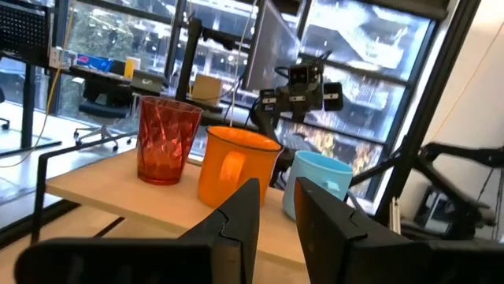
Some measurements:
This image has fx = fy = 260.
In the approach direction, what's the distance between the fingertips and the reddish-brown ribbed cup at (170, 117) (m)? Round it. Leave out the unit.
0.24
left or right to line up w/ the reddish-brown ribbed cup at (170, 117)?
left
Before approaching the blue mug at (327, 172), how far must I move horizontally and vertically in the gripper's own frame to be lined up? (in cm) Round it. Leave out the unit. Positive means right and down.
(+8, +9)
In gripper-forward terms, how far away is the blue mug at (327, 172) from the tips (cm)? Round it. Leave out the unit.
20
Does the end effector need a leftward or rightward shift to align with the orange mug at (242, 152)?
left
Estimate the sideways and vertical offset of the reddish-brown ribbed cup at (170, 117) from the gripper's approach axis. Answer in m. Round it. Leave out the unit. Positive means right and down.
(-0.12, +0.03)
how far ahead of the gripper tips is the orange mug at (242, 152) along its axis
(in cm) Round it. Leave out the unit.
20
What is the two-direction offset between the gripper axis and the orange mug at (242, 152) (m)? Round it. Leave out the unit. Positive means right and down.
(-0.03, +0.06)
